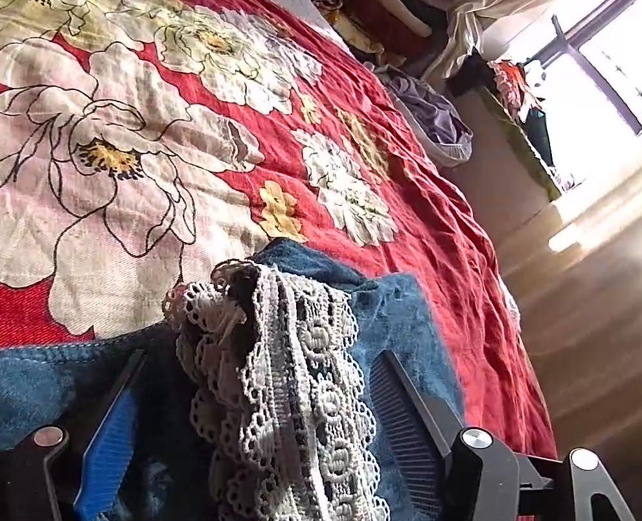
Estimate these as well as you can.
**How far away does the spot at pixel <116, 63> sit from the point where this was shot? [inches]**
about 6.8 inches

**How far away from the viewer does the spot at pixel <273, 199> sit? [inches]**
about 8.3 inches

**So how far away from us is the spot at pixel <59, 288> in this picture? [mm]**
about 102 millimetres

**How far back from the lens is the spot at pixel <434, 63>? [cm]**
about 171.4 centimetres

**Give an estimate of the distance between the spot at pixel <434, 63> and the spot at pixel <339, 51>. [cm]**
about 136.1 centimetres

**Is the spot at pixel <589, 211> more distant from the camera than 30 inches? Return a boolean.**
true

